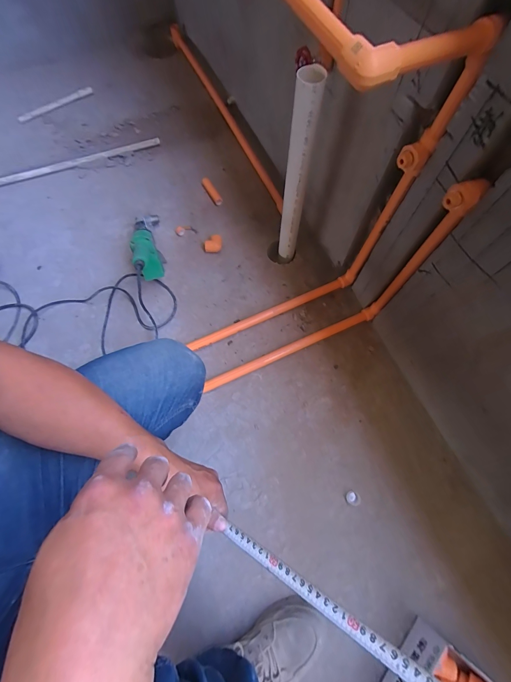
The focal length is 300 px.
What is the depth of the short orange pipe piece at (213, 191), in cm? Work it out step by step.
Opposite edges: (203, 178), (220, 205)
Physical size ≈ 10.8 cm
Size in pixels = √((220 − 203)² + (205 − 178)²) = 32 px
Depth = focal length × physical size / size in pixels = 300 × 10.8 / 32 = 101.2 cm
